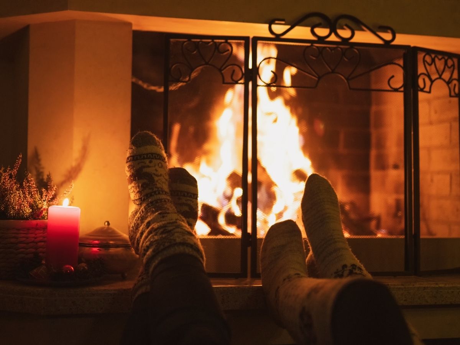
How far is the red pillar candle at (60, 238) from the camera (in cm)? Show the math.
Endpoints: (64, 199), (61, 269)
Actual size ≈ 16.1 cm
Apparent size = √((64 - 61)² + (269 - 199)²) = 70 px
Focal length ≈ 500 px
Distance = focal length × actual size / apparent size = 500 × 16.1 / 70 = 115.0 cm
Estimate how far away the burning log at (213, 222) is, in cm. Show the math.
Endpoints: (203, 203), (221, 235)
Actual size ≈ 11.0 cm
Apparent size = √((221 - 203)² + (235 - 203)²) = 37 px
Distance = focal length × actual size / apparent size = 500 × 11.0 / 37 = 148.6 cm
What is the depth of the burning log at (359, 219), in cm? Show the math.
Endpoints: (341, 218), (380, 218)
Actual size ≈ 11.9 cm
Apparent size = 380 - 341 = 39 px
Distance = focal length × actual size / apparent size = 500 × 11.9 / 39 = 152.6 cm
